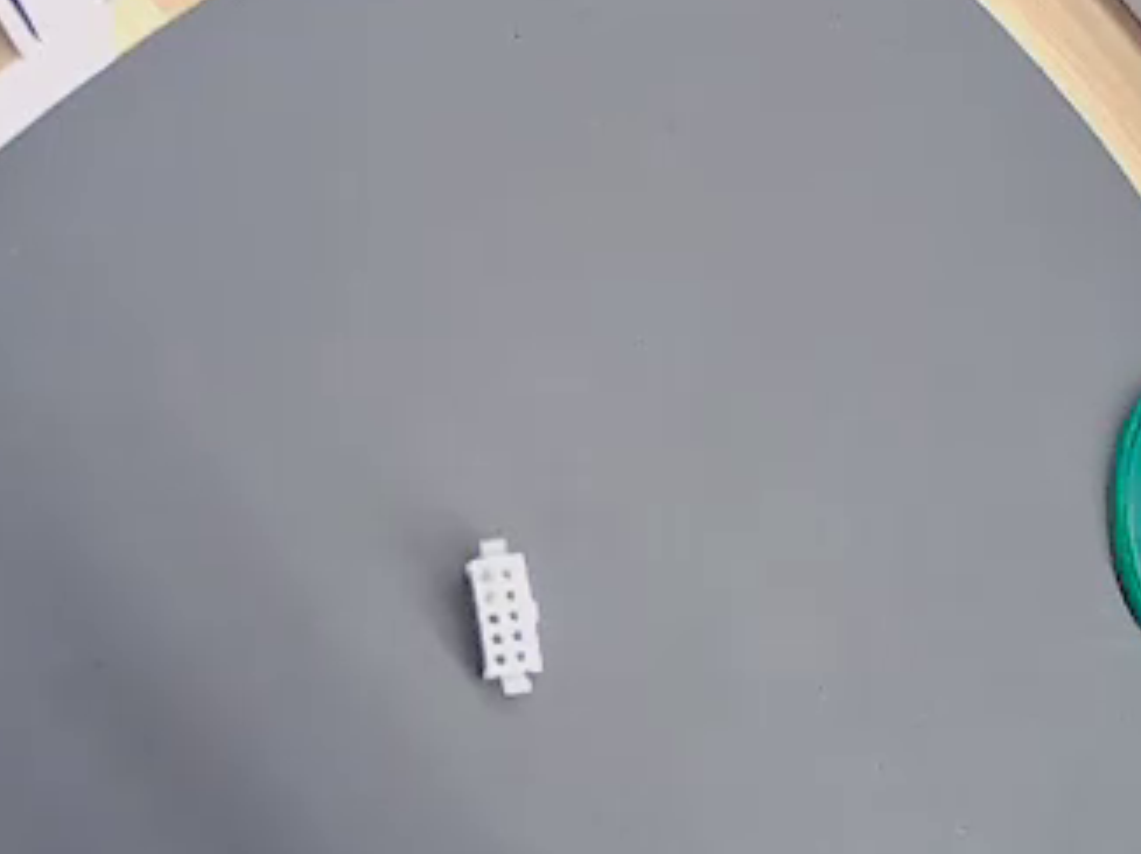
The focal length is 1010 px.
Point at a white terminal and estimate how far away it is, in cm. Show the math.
Location: (505, 610)
Endpoints: (493, 539), (520, 694)
Span in the image = √((520 − 493)² + (694 − 539)²) = 157 px
True span ≈ 3.2 cm
Depth = focal length × true span ÷ span in the image = 1010 × 3.2 ÷ 157 = 20.6 cm
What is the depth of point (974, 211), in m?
0.238
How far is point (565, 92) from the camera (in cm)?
24.3
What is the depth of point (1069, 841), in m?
0.192
